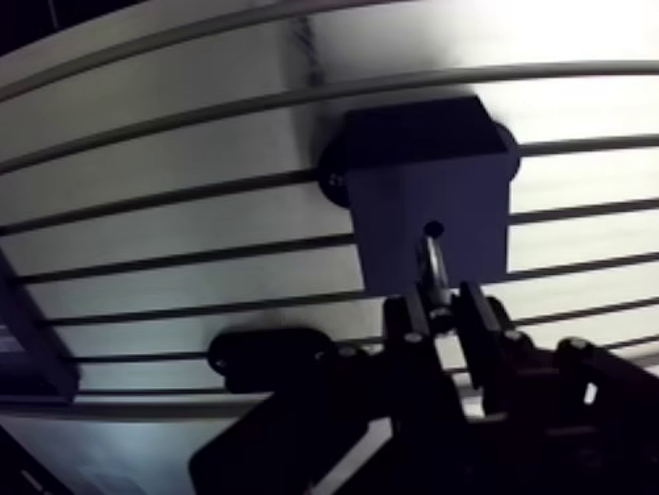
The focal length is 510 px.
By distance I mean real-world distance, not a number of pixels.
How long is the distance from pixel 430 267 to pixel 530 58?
5.70 inches

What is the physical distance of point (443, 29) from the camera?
0.793 ft

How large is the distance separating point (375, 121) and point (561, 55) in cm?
11.2

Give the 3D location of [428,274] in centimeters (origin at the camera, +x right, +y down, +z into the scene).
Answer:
(3.7, 1.0, 18.6)

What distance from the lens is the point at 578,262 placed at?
13.03 inches

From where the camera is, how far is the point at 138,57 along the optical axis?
0.255m

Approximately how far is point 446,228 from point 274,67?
12.5 centimetres

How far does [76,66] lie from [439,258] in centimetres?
23.7

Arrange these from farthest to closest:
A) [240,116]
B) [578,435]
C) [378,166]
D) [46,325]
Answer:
[46,325] > [240,116] > [378,166] > [578,435]

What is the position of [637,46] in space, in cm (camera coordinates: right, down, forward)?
(17.5, -11.6, 23.4)

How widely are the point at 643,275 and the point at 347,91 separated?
26.6cm

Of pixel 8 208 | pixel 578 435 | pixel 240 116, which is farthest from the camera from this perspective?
pixel 8 208

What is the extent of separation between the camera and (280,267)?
34.6 centimetres

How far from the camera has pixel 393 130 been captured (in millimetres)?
244

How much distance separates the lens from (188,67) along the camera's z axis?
0.852ft

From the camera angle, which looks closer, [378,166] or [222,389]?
[378,166]

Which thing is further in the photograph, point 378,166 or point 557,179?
point 557,179

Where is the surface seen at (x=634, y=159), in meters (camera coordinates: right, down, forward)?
(0.196, -0.057, 0.278)

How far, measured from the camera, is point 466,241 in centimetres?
23.8

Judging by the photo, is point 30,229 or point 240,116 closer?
point 240,116

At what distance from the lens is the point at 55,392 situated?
1.384 feet

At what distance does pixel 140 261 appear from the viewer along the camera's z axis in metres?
0.356

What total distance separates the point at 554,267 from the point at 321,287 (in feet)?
0.558
